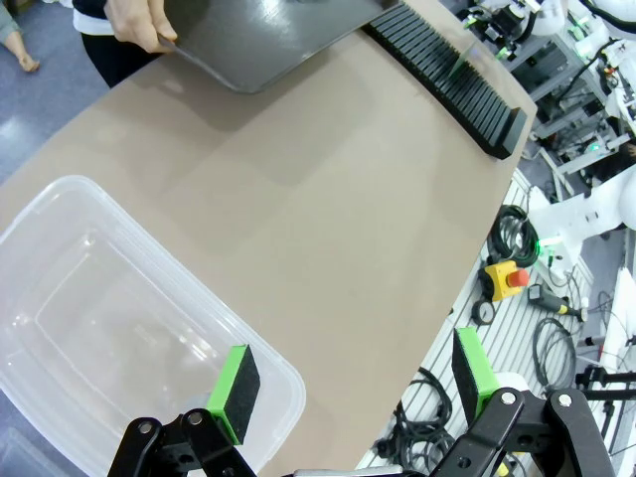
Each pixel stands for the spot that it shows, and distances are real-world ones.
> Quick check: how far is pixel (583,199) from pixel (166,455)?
94.7 cm.
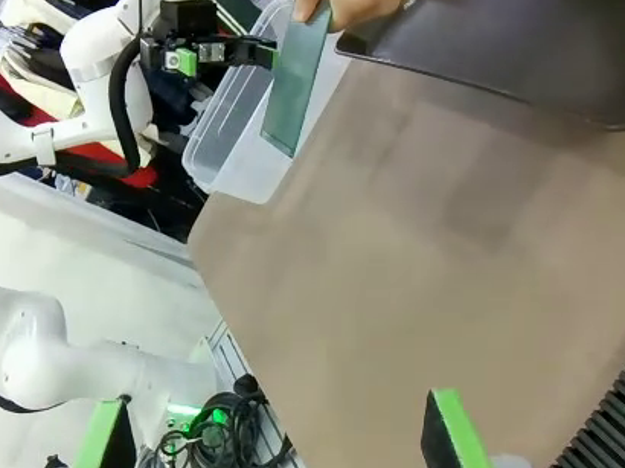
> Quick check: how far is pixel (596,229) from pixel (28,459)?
244.3 cm.
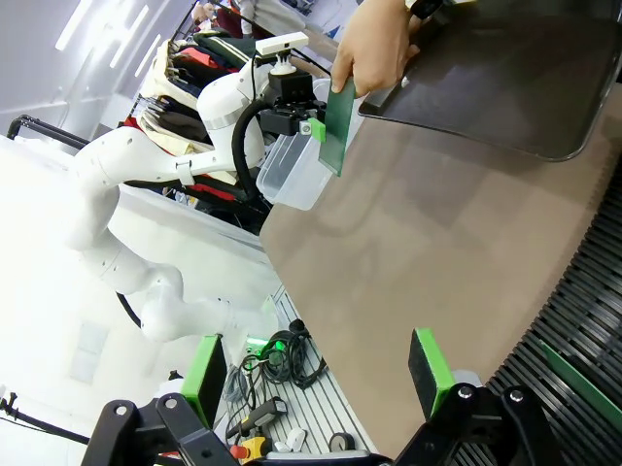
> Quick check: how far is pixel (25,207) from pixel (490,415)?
213.8 cm.
